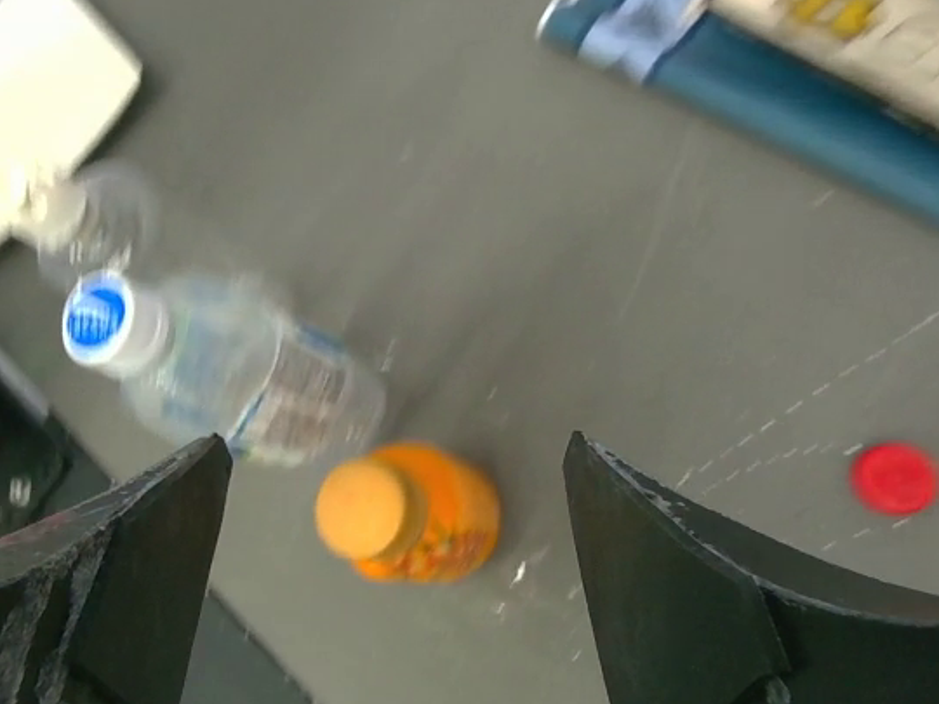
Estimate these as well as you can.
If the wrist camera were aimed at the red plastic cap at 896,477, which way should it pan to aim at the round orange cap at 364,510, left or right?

left

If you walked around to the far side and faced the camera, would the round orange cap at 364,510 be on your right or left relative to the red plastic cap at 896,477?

right

